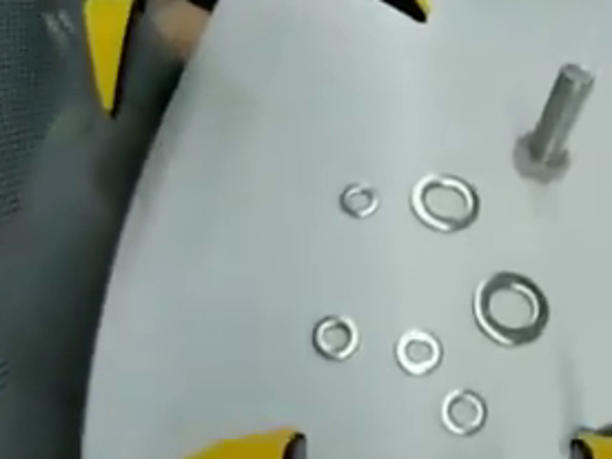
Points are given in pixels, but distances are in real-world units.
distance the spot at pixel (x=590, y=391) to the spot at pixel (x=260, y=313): 15.0 cm
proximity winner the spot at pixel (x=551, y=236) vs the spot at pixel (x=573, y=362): the spot at pixel (x=573, y=362)
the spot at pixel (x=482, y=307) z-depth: 19.6 cm
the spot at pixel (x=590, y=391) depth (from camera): 16.8 cm
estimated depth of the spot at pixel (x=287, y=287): 21.1 cm
